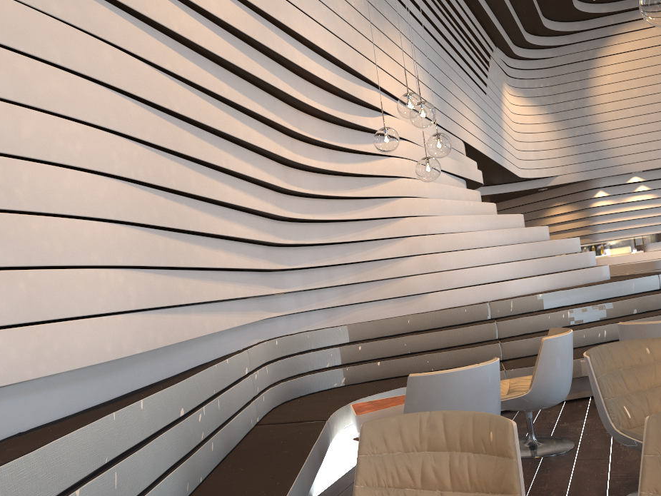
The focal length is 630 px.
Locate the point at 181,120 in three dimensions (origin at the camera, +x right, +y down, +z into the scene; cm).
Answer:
(-74, -63, 319)

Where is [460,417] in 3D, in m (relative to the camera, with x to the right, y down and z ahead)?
(0.44, 0.57, 2.10)

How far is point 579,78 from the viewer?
12.9 meters

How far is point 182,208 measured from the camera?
3110 mm

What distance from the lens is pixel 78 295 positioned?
222 cm

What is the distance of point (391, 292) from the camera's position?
5720 mm

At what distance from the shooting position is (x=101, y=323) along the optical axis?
232 centimetres

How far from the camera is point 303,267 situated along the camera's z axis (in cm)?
511

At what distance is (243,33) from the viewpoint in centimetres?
363

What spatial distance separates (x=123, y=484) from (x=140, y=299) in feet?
2.51

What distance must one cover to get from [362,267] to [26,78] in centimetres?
376

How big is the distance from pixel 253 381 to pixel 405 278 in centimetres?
198

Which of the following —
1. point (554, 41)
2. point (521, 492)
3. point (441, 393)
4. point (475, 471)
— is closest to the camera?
point (521, 492)

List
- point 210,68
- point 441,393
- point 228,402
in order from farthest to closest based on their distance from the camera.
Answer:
point 228,402, point 210,68, point 441,393

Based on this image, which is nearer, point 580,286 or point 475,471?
point 475,471

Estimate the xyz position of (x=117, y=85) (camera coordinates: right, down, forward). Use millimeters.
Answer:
(-862, -651, 2620)

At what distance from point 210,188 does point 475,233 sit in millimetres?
3656

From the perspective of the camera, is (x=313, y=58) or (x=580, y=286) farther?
(x=580, y=286)

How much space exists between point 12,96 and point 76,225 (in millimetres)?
459

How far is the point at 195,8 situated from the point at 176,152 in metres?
0.75

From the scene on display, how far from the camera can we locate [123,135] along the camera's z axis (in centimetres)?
268

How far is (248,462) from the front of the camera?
3297 mm

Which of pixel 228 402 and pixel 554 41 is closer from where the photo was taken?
pixel 228 402
